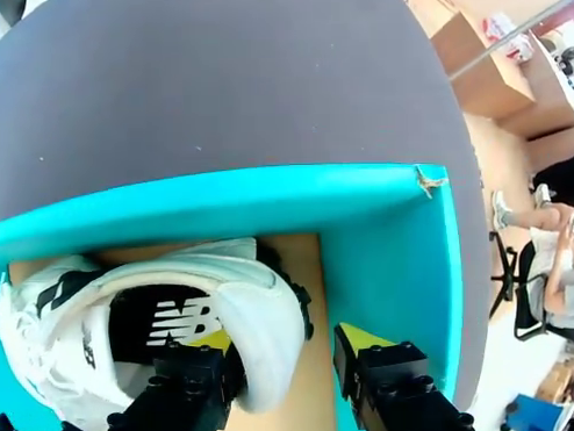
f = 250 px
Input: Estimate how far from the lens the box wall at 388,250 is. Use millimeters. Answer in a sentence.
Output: In camera coordinates, the box wall at 388,250 has a depth of 97 millimeters.
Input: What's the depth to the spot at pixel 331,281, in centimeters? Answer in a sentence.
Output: The z-distance from the camera to the spot at pixel 331,281 is 17.8 centimeters.
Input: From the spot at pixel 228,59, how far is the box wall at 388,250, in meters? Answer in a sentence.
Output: Measured in 3D, the distance from the spot at pixel 228,59 to the box wall at 388,250 is 0.227 meters.
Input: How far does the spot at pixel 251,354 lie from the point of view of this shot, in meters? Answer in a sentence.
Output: In camera coordinates, the spot at pixel 251,354 has a depth of 0.071 meters.
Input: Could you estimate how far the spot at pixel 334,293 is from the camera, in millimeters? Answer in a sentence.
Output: Looking through the camera, the spot at pixel 334,293 is about 174 millimeters away.
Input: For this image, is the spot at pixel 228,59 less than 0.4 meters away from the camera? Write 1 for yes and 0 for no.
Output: 1
